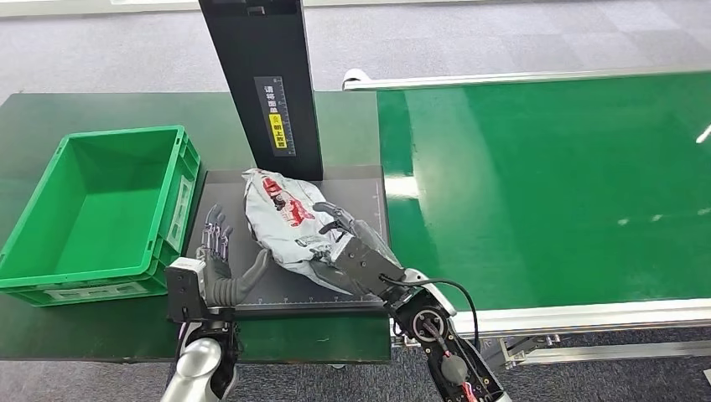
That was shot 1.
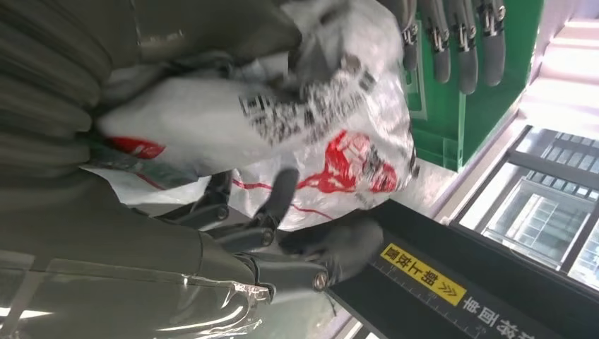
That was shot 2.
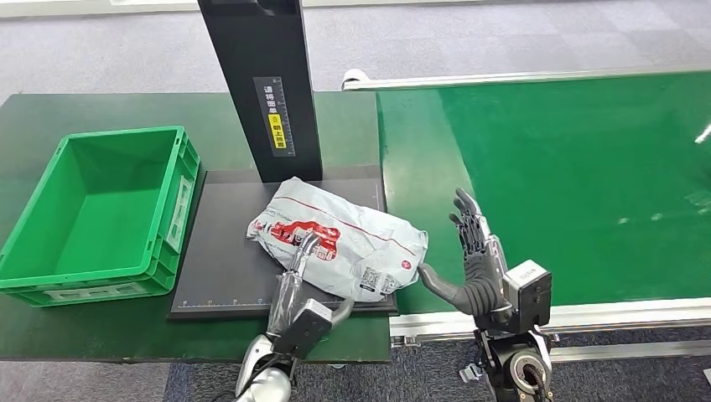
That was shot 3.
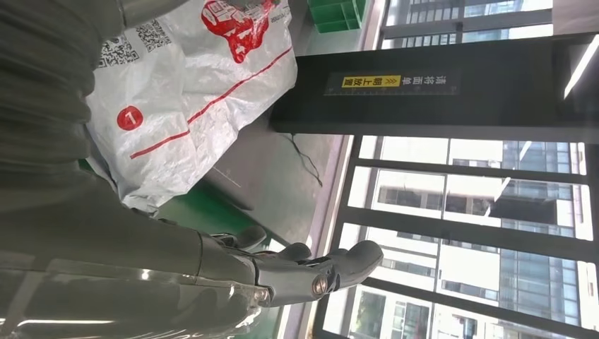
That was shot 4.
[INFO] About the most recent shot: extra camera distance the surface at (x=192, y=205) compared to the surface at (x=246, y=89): 14 cm
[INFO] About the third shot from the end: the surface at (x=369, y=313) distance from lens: 32 cm
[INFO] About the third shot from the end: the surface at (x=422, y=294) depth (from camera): 32 cm
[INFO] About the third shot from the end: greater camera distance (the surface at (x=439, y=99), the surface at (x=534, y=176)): The surface at (x=534, y=176)
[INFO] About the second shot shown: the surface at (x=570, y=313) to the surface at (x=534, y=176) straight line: 404 cm
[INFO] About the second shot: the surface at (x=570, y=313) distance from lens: 27 cm
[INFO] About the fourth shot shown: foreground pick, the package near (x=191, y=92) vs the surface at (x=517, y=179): The package near (x=191, y=92)
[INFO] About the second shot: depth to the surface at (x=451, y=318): 29 cm
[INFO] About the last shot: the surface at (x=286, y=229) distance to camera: 72 cm
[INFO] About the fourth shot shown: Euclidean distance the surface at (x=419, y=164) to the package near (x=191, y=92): 353 cm
